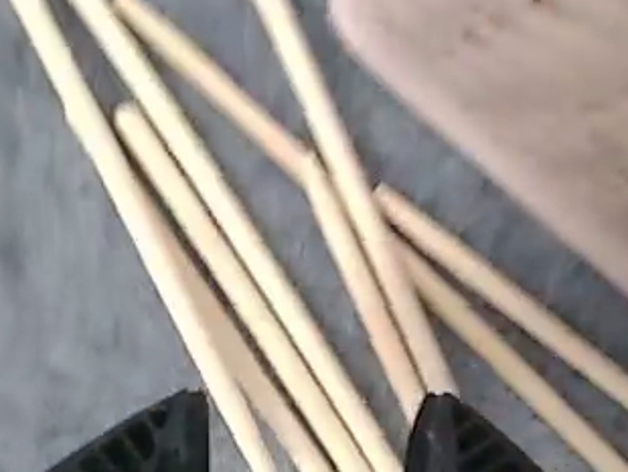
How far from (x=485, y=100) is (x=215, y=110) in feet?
0.184

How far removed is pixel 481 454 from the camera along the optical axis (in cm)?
11.6

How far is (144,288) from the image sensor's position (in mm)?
186

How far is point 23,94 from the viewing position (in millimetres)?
183

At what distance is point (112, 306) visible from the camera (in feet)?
0.609

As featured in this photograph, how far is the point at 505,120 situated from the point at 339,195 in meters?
0.040

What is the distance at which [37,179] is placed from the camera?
0.183m

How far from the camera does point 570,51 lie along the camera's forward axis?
11.8 centimetres

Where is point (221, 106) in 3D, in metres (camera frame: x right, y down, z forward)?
(-0.019, -0.026, 0.186)

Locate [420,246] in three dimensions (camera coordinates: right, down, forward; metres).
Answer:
(0.022, 0.002, 0.194)

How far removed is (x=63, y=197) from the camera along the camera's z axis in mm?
184

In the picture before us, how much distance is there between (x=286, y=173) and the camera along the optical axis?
190 millimetres

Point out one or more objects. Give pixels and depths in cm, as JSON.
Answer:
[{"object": "grey carpet", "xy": [3, 294], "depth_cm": 18.3}]

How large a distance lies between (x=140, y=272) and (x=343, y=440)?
0.055 m

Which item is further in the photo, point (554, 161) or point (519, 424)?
point (519, 424)

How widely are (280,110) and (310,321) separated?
4.4cm

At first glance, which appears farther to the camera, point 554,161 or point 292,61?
point 292,61
